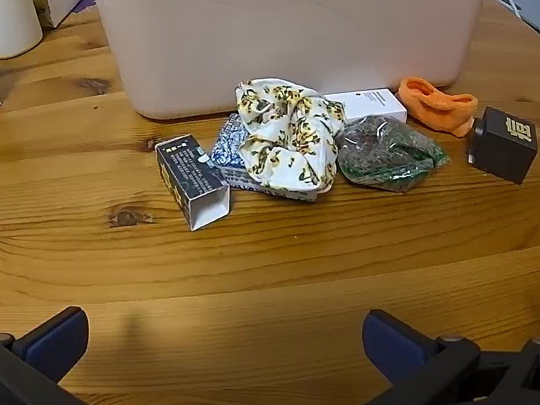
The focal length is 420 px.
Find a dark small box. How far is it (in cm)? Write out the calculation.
Position in the image: (193, 182)
Edge pixels: (171, 189), (213, 166)
Apparent size = √((213 − 171)² + (189 − 166)²) = 48 px
Physical size ≈ 2.6 cm
Distance = focal length × physical size ÷ apparent size = 420 × 2.6 ÷ 48 = 22.8 cm
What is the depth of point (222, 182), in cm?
21.7
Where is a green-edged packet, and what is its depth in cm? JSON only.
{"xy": [387, 154], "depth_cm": 21.9}
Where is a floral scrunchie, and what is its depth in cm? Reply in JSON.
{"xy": [291, 140], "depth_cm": 21.9}
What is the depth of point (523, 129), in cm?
22.3
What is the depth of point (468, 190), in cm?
23.3
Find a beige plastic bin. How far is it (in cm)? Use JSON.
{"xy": [283, 14], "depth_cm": 22.8}
